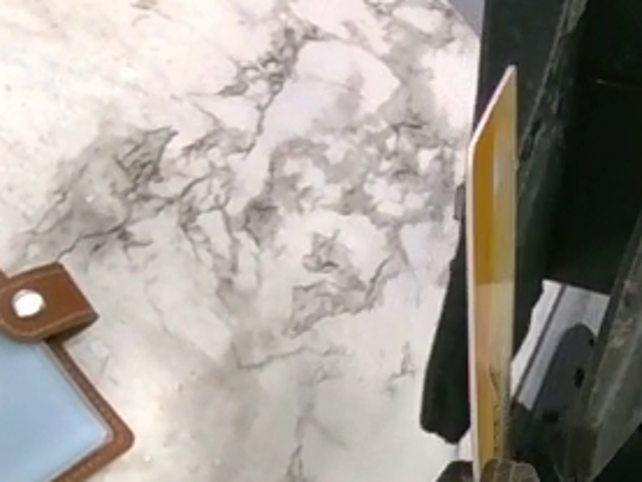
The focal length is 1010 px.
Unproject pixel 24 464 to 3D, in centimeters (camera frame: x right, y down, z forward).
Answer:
(-8.7, 6.8, 31.8)

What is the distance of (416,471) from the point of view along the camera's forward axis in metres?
0.45

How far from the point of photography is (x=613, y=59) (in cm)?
20.4

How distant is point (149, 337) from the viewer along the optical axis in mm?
395

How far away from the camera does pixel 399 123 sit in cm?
57.9

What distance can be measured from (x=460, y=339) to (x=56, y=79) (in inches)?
11.73

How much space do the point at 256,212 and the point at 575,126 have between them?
0.27m

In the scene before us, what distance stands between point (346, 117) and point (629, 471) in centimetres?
23.6

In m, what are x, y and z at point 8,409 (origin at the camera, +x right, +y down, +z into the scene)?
(-0.092, 0.051, 0.322)

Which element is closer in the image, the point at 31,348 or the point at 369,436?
the point at 31,348

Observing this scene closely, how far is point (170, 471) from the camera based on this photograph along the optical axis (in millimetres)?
371

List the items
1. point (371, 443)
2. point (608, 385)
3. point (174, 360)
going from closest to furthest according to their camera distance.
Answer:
point (608, 385) < point (174, 360) < point (371, 443)

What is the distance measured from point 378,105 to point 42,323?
0.939 ft

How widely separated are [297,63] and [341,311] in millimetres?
144

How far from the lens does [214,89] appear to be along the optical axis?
19.36 inches

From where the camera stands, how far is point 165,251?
42.1cm

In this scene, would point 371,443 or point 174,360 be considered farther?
point 371,443

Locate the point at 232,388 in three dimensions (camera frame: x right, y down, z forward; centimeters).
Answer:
(-3.3, 5.8, 40.7)

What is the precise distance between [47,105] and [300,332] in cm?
13.2

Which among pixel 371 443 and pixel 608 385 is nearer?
pixel 608 385

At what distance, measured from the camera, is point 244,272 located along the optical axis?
0.44 metres

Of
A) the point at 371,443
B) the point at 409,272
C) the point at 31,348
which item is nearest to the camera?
the point at 31,348

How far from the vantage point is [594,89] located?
8.17 inches
